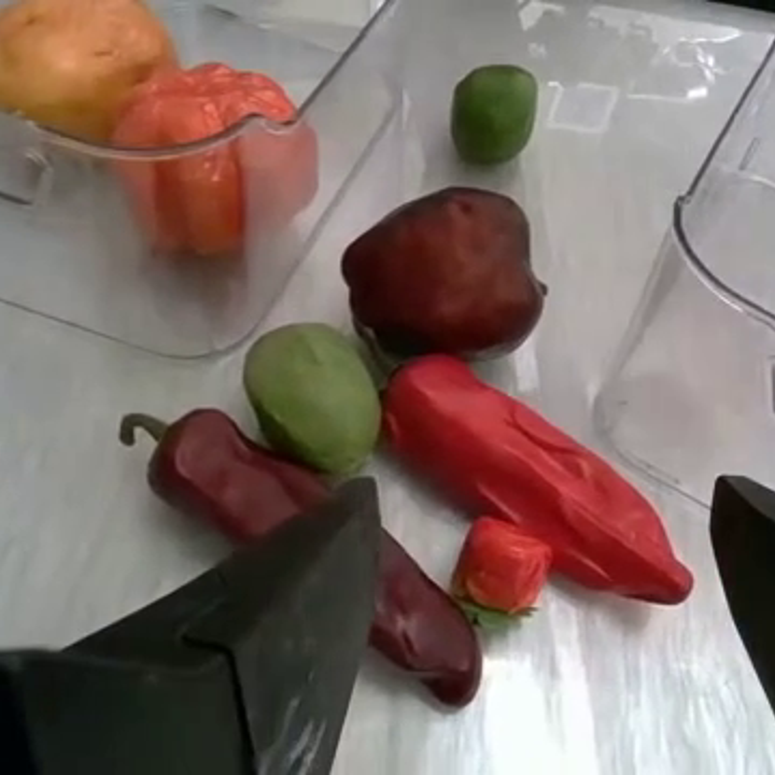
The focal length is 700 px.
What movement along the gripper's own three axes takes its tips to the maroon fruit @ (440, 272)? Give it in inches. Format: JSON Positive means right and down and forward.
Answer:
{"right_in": -1.0, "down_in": -0.3, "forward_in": 5.9}
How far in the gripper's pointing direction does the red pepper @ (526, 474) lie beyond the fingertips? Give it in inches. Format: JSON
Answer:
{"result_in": 4.7}
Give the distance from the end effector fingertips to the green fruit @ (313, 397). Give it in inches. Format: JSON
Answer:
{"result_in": 5.3}
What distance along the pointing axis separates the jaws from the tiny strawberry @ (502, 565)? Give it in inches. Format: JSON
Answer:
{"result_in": 3.7}
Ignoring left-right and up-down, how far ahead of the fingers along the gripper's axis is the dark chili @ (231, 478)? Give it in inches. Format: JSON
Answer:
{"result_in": 3.7}
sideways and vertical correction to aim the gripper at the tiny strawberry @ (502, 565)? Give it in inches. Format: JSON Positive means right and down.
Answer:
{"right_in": -0.2, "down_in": 2.9}
